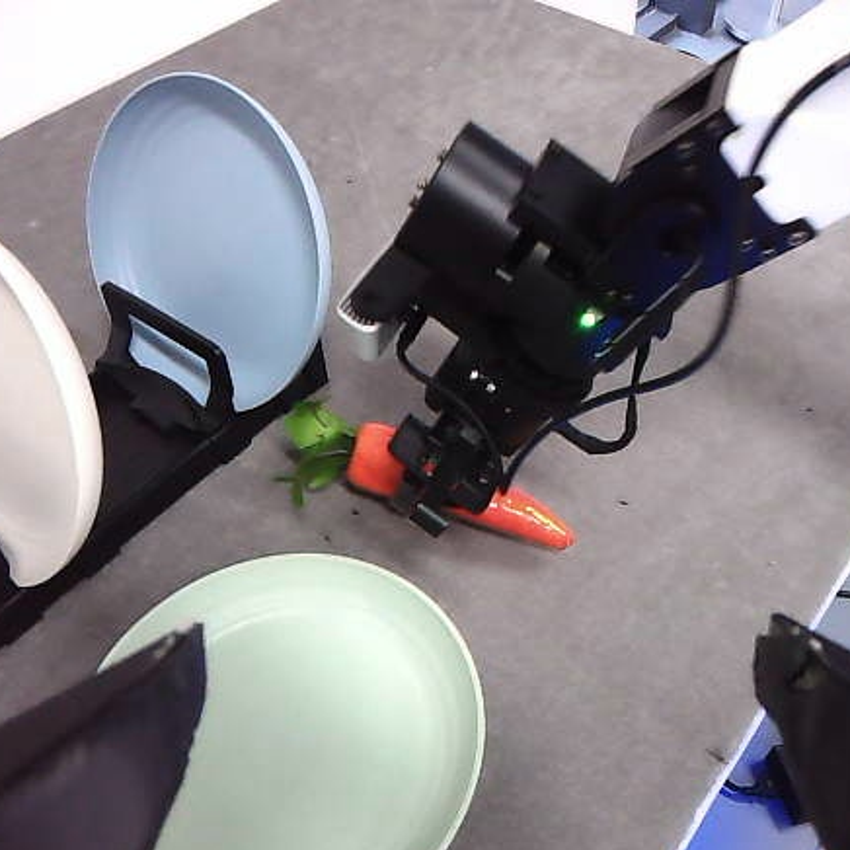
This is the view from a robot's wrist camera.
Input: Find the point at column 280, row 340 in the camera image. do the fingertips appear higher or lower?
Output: The fingertips are lower in the camera image.
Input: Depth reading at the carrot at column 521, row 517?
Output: Its depth is about 51.3 centimeters.
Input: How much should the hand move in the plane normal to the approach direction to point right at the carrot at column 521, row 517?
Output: Go 2.0 centimeters right and 13.4 centimeters down.
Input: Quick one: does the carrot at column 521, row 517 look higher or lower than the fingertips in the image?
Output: In the image, the carrot at column 521, row 517 appears higher than the fingertips.
